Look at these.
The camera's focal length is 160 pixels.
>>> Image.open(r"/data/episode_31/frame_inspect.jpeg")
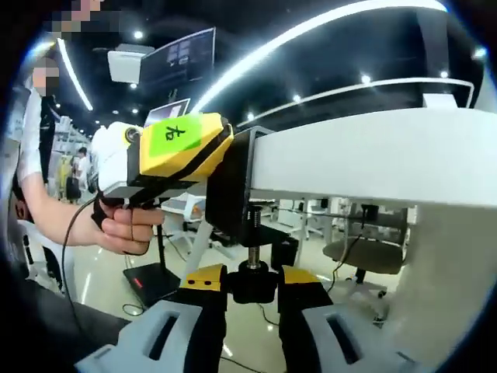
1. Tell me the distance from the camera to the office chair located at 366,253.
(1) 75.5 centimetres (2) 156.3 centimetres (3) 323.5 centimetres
(1) 75.5 centimetres
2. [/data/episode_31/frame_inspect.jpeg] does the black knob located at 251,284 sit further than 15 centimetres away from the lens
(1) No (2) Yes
(1) No
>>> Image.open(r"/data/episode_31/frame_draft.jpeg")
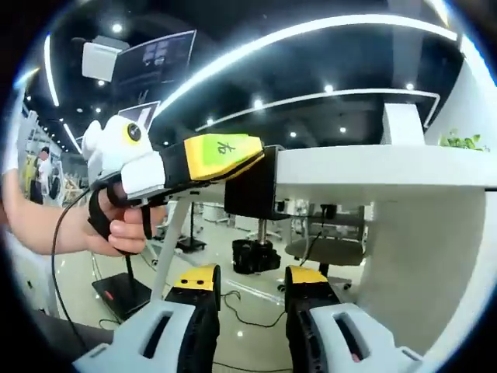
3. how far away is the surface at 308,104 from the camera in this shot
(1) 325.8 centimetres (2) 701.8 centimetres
(1) 325.8 centimetres
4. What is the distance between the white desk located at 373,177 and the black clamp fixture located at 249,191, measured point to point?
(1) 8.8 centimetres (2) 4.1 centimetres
(1) 8.8 centimetres
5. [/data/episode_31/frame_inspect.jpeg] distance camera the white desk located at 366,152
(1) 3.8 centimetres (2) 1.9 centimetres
(1) 3.8 centimetres
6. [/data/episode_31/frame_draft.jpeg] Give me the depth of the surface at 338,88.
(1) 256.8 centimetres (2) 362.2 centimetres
(1) 256.8 centimetres
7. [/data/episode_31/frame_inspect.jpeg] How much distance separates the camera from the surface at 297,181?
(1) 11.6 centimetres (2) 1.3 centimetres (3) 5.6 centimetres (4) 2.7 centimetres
(3) 5.6 centimetres
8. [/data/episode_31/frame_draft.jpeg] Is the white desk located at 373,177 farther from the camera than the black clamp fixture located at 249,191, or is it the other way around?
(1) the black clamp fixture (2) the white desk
(1) the black clamp fixture
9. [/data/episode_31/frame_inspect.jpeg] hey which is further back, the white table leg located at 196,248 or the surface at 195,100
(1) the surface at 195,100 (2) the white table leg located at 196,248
(1) the surface at 195,100
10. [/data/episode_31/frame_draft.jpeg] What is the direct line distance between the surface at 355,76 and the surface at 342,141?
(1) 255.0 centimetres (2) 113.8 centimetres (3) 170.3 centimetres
(1) 255.0 centimetres
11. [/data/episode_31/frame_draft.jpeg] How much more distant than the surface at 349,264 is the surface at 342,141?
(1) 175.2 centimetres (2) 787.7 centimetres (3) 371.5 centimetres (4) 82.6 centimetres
(3) 371.5 centimetres
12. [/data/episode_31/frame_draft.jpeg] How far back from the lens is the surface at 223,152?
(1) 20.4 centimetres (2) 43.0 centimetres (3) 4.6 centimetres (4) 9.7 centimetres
(4) 9.7 centimetres
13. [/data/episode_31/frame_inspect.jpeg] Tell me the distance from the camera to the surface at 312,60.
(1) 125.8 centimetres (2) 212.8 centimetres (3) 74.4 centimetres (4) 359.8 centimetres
(2) 212.8 centimetres
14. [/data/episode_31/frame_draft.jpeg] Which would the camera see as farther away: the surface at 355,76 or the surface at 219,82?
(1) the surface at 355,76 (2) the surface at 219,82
(2) the surface at 219,82
